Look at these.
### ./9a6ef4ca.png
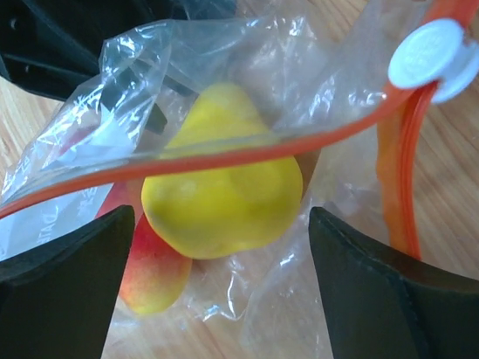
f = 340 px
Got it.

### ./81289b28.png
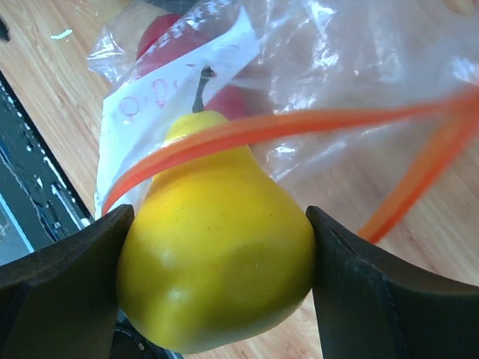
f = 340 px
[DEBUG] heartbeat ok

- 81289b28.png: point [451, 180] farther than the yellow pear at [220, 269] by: 109 mm
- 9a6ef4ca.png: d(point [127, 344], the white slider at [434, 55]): 283 mm
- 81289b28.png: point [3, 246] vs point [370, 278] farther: Point [3, 246]
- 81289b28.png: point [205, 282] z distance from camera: 99 mm
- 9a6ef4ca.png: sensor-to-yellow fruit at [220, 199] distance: 146 mm
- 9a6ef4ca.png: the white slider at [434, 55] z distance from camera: 100 mm
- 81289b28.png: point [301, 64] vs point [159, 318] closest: Point [159, 318]
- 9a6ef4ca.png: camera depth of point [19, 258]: 88 mm
